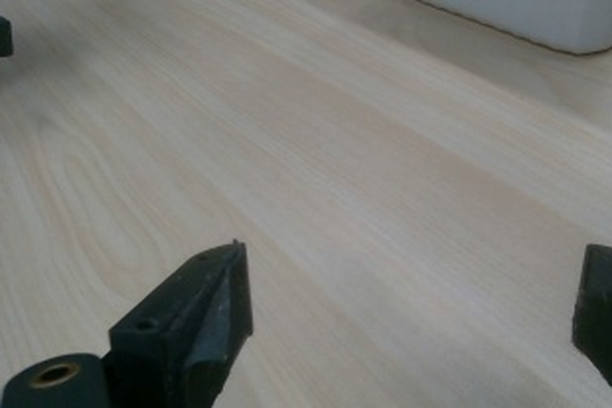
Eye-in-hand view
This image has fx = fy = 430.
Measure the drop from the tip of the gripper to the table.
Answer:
about 4.2 centimetres
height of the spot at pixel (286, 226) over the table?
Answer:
about 0.0 centimetres
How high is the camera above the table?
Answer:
about 13.9 centimetres
